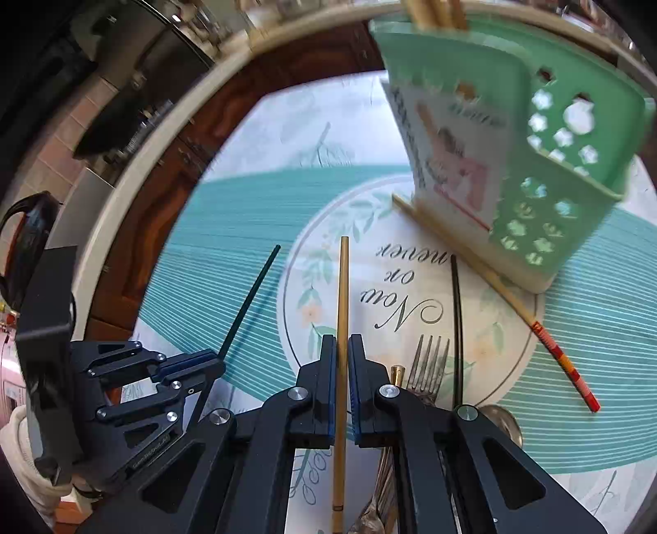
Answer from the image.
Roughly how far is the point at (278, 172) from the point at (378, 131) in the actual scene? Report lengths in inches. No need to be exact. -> 4in.
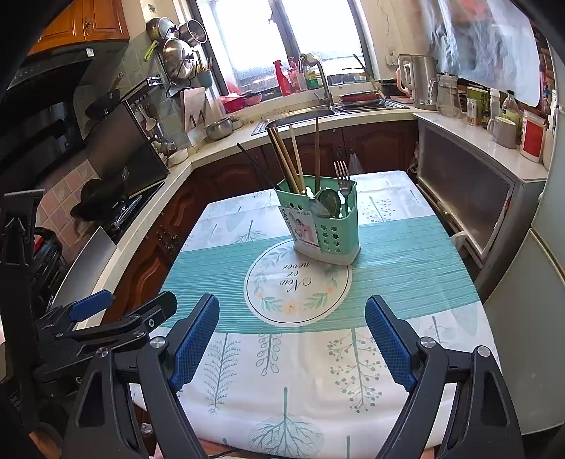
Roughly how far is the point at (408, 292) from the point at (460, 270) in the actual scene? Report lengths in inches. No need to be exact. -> 5in.
